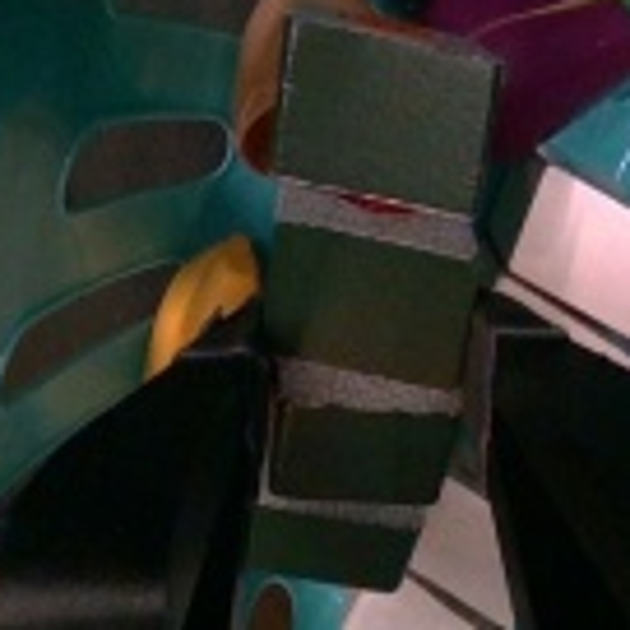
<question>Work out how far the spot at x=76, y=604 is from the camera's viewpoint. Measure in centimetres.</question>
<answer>7.2 centimetres</answer>
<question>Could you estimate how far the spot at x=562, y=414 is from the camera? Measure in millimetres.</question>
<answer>94 millimetres</answer>
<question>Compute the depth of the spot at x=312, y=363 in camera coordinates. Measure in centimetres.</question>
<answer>12.6 centimetres</answer>
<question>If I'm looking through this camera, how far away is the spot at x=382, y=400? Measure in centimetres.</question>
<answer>12.8 centimetres</answer>
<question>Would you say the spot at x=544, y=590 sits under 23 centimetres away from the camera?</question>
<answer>yes</answer>
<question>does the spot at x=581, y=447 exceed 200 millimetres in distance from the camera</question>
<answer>no</answer>
